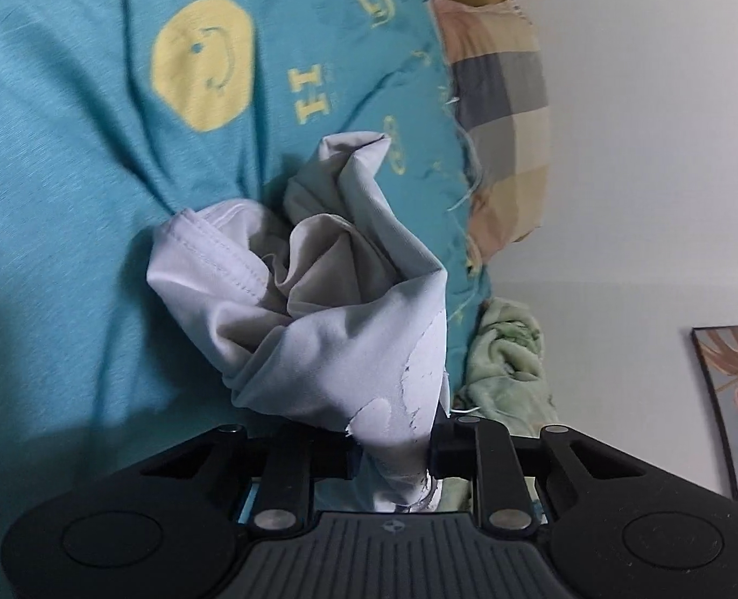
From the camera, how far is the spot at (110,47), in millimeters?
113 mm.
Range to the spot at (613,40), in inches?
34 in.
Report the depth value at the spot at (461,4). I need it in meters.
0.76 m.
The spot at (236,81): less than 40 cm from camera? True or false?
True.
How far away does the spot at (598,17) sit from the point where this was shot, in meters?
0.83 m.
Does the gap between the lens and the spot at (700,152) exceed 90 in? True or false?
False.
